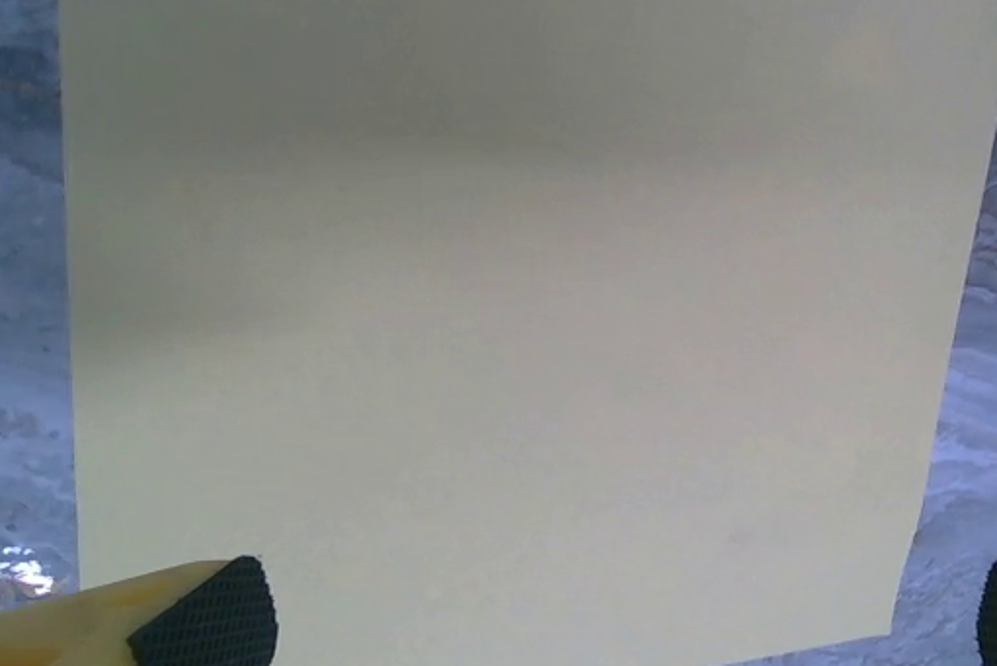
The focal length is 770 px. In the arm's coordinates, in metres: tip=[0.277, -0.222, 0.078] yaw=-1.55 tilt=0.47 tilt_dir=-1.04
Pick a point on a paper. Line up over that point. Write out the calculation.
Paper: pixel (523, 186)
Going straight down, the gripper lands at: (489, 422)
Offset right in the picture ≈ 0.008 m
Offset up in the picture ≈ 0.046 m
Picture right, in the arm's axes = (cos(yaw), sin(yaw)) = (cos(-1.55), sin(-1.55)) = (0.021, -1.000)
Picture up, in the arm's axes = (-sin(yaw), cos(yaw)) = (1.000, 0.021)
Move = offset right × picture right + offset up × picture up = 0.008 × (0.021, -1.000) + 0.046 × (1.000, 0.021) = (0.046, -0.007) m
Goal = tip + move = (0.277, -0.222) + (0.046, -0.007) = (0.323, -0.229) m
Length of the move = √(0.046² + (-0.007)²) = 0.047 m
Lined up already (within 0.02 m)? 0.047 ≥ 0.02, so no
